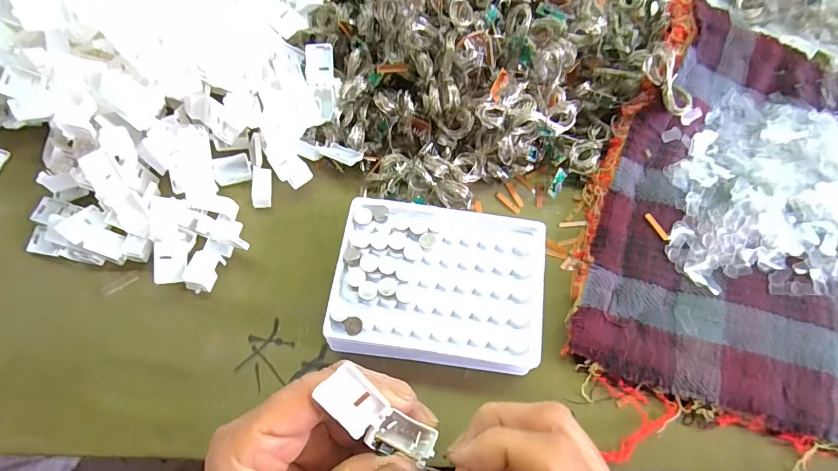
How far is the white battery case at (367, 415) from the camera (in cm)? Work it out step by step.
Edges: (326, 379), (438, 470)
Physical size ≈ 6.0 cm
Size in the image = √((438 − 326)² + (470 − 379)²) = 144 px
Focal length ≈ 440 px
Distance from the camera = focal length × physical size / size in the image = 440 × 6.0 / 144 = 18.3 cm
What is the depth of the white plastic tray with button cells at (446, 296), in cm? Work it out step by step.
Edges: (334, 272), (544, 299)
Physical size ≈ 13.8 cm
Size in the image = √((544 − 334)² + (299 − 272)²) = 212 px
Distance from the camera = focal length × physical size / size in the image = 440 × 13.8 / 212 = 28.6 cm
